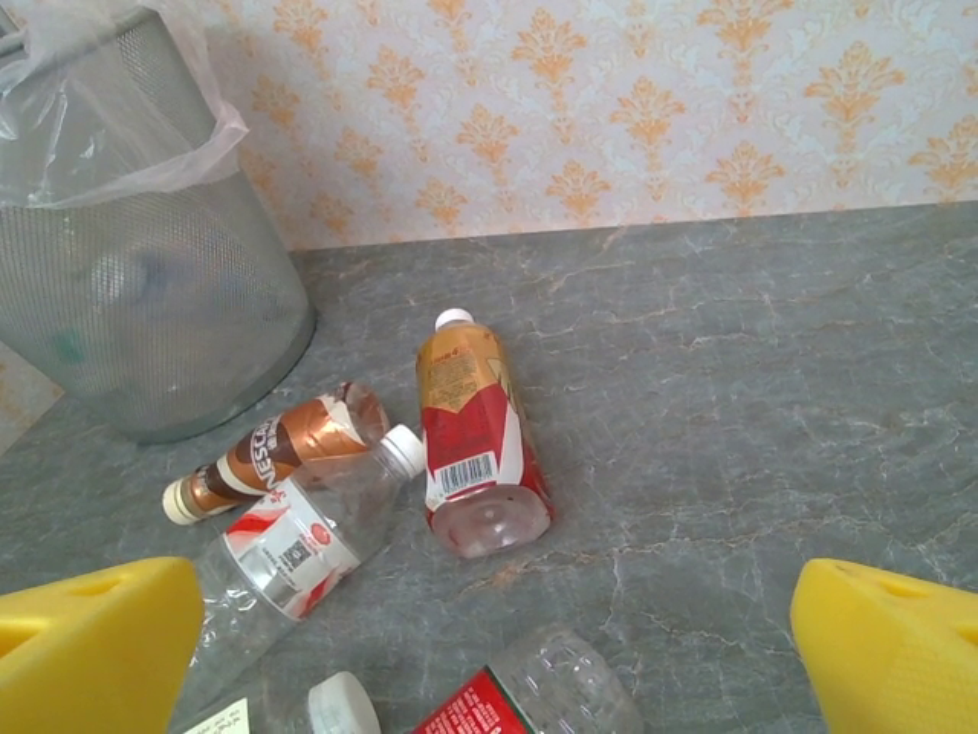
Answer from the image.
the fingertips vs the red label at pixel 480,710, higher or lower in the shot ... higher
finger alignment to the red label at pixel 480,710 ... 6 millimetres to the left; 153 millimetres down
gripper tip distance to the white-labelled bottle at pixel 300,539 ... 261 millimetres
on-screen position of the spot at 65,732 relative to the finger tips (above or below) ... below
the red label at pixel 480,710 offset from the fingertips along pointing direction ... 81 millimetres
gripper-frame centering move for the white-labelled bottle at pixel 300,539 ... 106 millimetres to the left; 156 millimetres down
